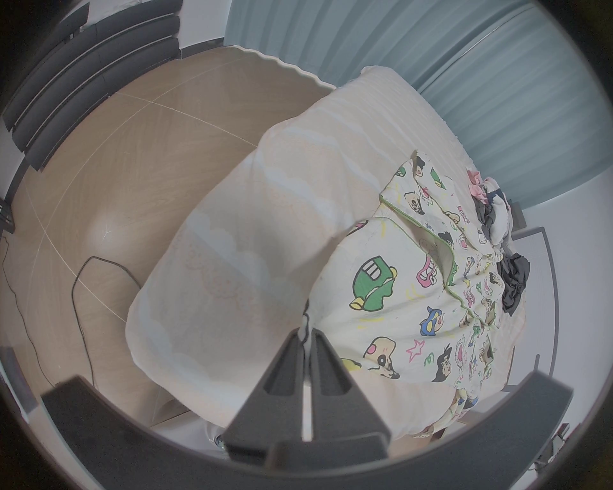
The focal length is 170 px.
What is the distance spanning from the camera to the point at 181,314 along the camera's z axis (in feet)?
0.28

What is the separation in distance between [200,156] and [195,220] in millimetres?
631

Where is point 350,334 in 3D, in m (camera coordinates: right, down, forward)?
(0.031, 0.063, 0.106)

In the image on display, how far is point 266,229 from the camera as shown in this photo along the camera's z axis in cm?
11.8

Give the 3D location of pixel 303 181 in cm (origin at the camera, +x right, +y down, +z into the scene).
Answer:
(-0.2, -5.6, 14.4)

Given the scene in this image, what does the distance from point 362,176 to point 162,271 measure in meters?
0.21

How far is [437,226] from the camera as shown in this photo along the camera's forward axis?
0.555 feet

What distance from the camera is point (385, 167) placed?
0.666 ft

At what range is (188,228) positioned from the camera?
10.4 centimetres

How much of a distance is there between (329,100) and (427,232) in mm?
270

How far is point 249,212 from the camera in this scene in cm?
11.9

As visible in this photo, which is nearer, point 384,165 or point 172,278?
point 172,278

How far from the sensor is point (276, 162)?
0.14 m

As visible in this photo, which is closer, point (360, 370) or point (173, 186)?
point (360, 370)

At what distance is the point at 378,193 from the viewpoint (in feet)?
0.58

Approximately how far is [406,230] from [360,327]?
0.12 meters

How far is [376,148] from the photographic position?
0.21 metres

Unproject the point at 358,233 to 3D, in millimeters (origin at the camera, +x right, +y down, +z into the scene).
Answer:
(40, -9, 126)

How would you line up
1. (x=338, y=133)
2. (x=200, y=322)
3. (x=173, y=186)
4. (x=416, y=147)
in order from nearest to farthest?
(x=200, y=322) → (x=338, y=133) → (x=416, y=147) → (x=173, y=186)

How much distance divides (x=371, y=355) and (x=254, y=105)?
1060 millimetres

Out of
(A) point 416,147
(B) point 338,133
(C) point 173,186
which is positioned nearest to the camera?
(B) point 338,133

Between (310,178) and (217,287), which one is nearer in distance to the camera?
(217,287)

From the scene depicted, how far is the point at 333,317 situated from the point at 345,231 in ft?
0.24
